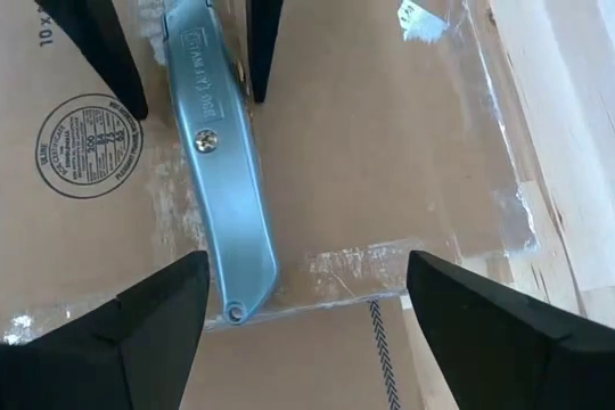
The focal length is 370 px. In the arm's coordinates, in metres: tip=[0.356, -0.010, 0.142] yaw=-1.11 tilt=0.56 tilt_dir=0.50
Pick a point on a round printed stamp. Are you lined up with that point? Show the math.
Round printed stamp: at (85, 144)
Where the gripper would land: (304, 268)
Offset right in the picture: about -0.098 m
Offset up in the picture: about 0.054 m
Picture right, in the arm's axes = (cos(yaw), sin(yaw)) = (cos(-1.11), sin(-1.11)) = (0.445, -0.896)
Picture up, in the arm's axes = (-sin(yaw), cos(yaw)) = (0.896, 0.445)
Move = offset right * picture right + offset up * picture up = -0.098 * (0.445, -0.896) + 0.054 * (0.896, 0.445) = (0.005, 0.112) m
Goal = tip + move = (0.356, -0.010) + (0.005, 0.112) = (0.361, 0.102) m
Length of the move = sqrt(0.005^2 + 0.112^2) = 0.112 m
Lined up (within 0.02 m)? 0.112 >= 0.02, so no
